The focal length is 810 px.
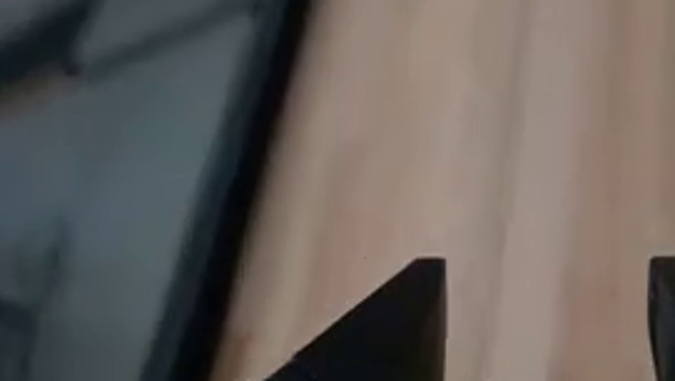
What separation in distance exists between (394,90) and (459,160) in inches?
2.19

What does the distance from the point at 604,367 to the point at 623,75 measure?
0.089 meters

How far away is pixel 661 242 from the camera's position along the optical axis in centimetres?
20.2

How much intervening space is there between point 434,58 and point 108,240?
7.198 ft

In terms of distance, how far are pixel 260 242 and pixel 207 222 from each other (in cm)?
2.2

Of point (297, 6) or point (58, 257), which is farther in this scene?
point (58, 257)

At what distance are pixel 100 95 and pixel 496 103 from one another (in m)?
2.782

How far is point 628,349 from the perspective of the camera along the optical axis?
197 mm

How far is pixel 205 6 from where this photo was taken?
2.606 metres

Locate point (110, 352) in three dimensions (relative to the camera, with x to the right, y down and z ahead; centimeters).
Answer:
(-53.5, 39.1, 211.5)

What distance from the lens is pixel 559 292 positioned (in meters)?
0.220

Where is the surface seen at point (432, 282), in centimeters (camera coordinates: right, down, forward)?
(1.1, 1.1, 9.4)

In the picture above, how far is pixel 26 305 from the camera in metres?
2.591

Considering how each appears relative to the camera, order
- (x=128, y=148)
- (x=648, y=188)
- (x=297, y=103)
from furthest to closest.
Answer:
(x=128, y=148) > (x=297, y=103) > (x=648, y=188)

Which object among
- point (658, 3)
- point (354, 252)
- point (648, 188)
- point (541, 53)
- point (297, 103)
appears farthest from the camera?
point (297, 103)

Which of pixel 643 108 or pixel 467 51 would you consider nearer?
pixel 643 108

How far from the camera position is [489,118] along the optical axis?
0.885 ft

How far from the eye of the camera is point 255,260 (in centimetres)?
33.6

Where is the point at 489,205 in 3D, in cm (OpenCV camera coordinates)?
(4.9, 0.5, 25.3)

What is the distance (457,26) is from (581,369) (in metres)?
0.148

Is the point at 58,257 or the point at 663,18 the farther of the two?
the point at 58,257

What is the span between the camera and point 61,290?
2.468m

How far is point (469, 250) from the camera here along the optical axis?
0.252 metres
